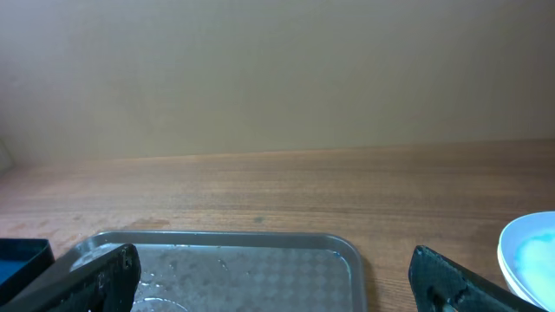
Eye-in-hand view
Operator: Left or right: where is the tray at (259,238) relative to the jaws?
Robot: Left.
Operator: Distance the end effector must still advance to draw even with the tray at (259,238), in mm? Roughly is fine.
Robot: 221mm.
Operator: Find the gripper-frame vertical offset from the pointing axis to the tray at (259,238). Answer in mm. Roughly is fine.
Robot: Down 184mm.
